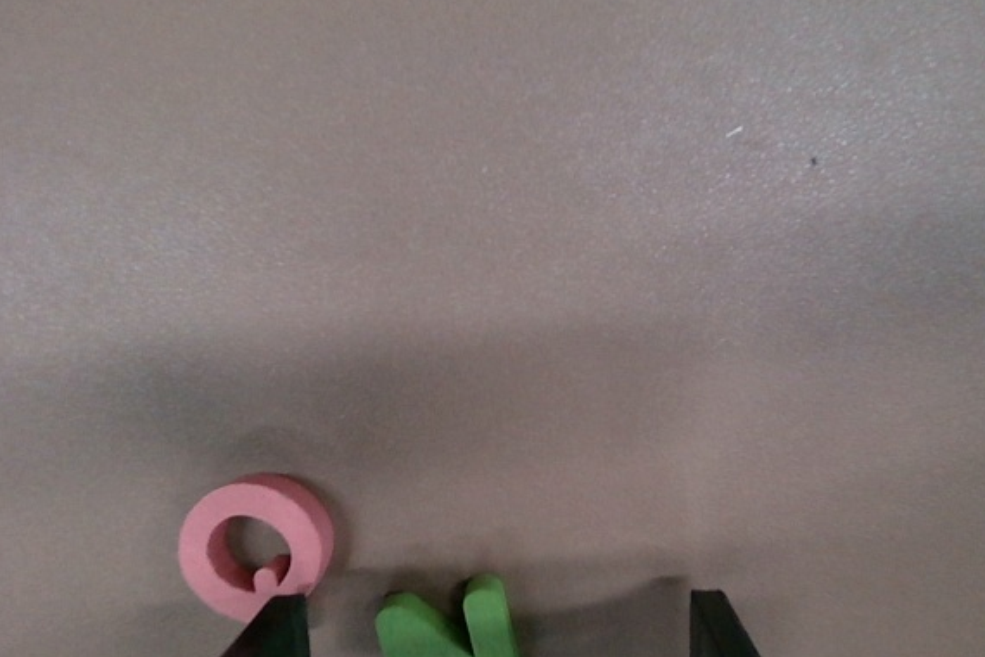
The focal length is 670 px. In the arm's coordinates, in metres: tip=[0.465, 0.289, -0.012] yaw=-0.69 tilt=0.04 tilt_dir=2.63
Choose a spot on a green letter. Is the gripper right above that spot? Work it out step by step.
Green letter: at (425, 649)
Where the gripper would land: (499, 605)
Gap right in the picture ≈ -0.016 m
Gap up in the picture ≈ -0.003 m
Picture right, in the arm's axes = (cos(yaw), sin(yaw)) = (cos(-0.69), sin(-0.69)) = (0.771, -0.637)
Picture up, in the arm's axes = (-sin(yaw), cos(yaw)) = (0.637, 0.771)
Move = gap right · picture right + gap up · picture up = -0.016 · (0.771, -0.637) + (-0.003) · (0.637, 0.771) = (-0.014, 0.008) m
Goal = tip + move = (0.465, 0.289) + (-0.014, 0.008) = (0.451, 0.297) m
Length of the move = √((-0.014)² + 0.008²) = 0.016 m
Lined up (within 0.02 m)? 0.016 < 0.02, so yes
